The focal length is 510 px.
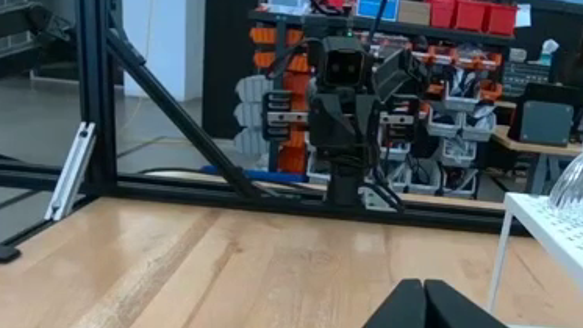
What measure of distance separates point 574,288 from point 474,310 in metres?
0.580

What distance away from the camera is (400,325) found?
0.077 metres

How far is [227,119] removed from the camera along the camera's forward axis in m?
4.181

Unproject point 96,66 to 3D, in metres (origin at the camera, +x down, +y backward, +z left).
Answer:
(-0.129, -0.747, 0.259)

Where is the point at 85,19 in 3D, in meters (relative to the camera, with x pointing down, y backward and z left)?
(-0.188, -0.736, 0.267)

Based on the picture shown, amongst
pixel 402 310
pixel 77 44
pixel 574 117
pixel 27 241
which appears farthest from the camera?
pixel 574 117

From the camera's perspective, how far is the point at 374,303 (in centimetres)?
50.2

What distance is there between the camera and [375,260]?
612 mm

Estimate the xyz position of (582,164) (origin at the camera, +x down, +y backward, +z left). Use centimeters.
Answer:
(-0.1, -37.1, -22.9)

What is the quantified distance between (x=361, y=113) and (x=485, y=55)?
73.91 inches

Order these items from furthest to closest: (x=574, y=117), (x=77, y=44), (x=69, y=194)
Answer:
(x=574, y=117), (x=77, y=44), (x=69, y=194)

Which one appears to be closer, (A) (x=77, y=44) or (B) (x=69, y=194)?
(B) (x=69, y=194)

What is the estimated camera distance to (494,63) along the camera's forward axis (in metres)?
2.213

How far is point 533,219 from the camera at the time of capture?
14.34 inches

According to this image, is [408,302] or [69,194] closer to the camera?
[408,302]

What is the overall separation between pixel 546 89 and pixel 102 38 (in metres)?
1.972

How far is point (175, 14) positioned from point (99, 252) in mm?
4499

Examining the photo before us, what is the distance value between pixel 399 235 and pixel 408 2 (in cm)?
179.7

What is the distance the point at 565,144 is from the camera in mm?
2155

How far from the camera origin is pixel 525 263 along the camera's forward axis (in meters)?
0.627

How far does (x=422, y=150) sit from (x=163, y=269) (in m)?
1.976

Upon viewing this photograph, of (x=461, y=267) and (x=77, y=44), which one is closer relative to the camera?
(x=461, y=267)

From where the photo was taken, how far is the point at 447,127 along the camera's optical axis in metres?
2.258
